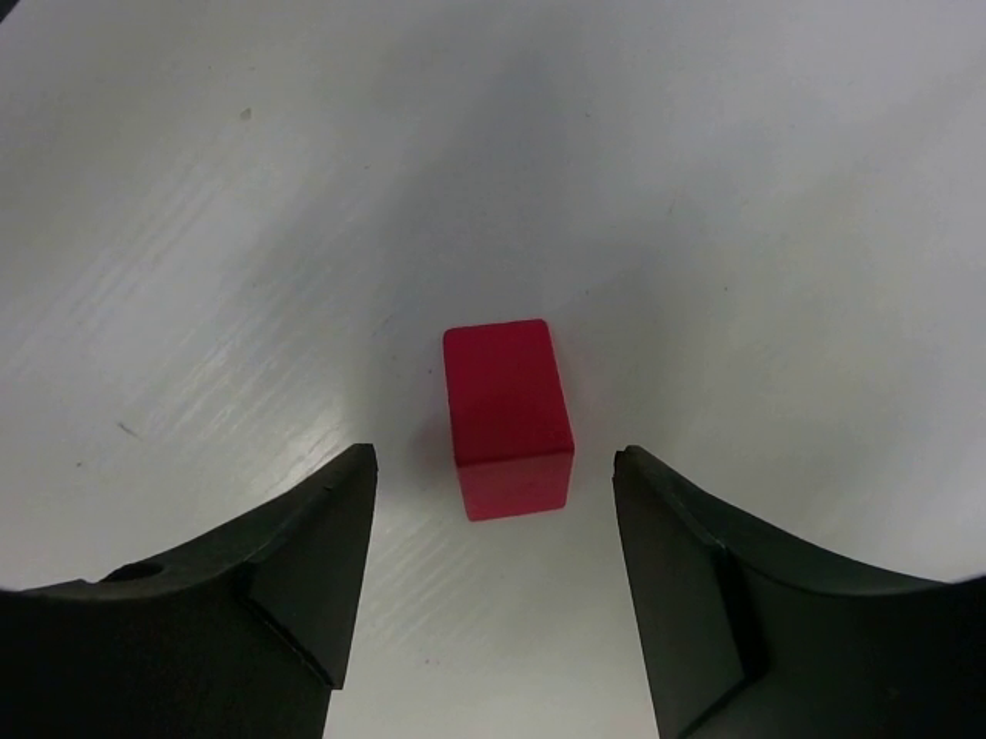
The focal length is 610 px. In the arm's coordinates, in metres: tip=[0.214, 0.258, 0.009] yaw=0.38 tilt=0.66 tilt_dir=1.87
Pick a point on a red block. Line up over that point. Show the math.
Red block: pixel (512, 431)
Spot straight below the gripper: (492, 465)
Error right in the picture: about 0.005 m
Error up in the picture: about 0.008 m
Picture right, in the arm's axes = (cos(yaw), sin(yaw)) = (cos(0.38), sin(0.38)) = (0.929, 0.371)
Picture up, in the arm's axes = (-sin(yaw), cos(yaw)) = (-0.371, 0.929)
Move = error right * picture right + error up * picture up = 0.005 * (0.929, 0.371) + 0.008 * (-0.371, 0.929) = (0.002, 0.009) m
Goal = tip + move = (0.214, 0.258) + (0.002, 0.009) = (0.216, 0.267) m
Distance to move = sqrt(0.002^2 + 0.009^2) = 0.009 m
Already lined up (within 0.02 m)? 0.009 < 0.02, so yes
